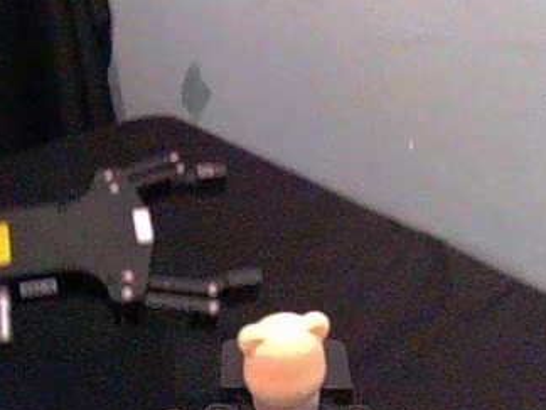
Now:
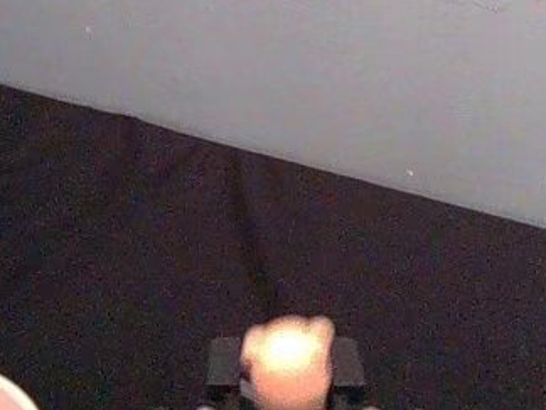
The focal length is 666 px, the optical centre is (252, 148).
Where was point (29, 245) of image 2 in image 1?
hidden
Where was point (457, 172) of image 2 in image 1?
out of view
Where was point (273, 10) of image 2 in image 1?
out of view
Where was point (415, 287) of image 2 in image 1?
out of view
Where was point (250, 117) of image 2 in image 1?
out of view
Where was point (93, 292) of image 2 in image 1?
out of view
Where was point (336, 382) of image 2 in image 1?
on the gripper
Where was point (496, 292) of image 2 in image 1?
out of view
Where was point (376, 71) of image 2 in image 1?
out of view
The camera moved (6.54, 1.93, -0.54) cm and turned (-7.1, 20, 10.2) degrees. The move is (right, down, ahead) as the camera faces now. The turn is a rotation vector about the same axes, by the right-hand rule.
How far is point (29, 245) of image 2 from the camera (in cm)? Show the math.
Match in image 1: hidden, so can't triangulate
Depth: about 45.0 cm
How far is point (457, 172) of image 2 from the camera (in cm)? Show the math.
Match in image 1: out of view, so can't triangulate
Depth: about 45.3 cm
